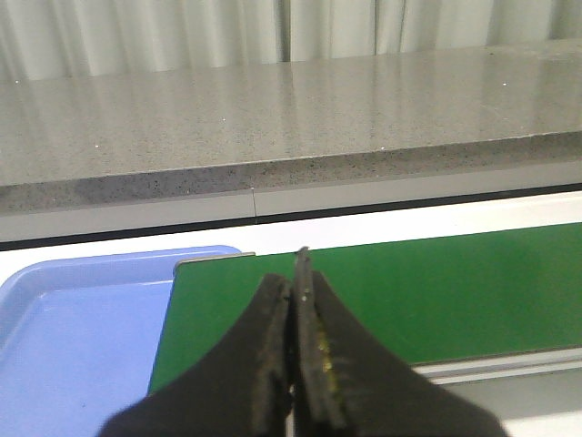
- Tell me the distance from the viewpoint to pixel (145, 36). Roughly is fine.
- 42 inches from the camera.
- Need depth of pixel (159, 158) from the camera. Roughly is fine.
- Somewhere near 24 inches.
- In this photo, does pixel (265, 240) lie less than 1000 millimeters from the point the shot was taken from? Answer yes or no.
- yes
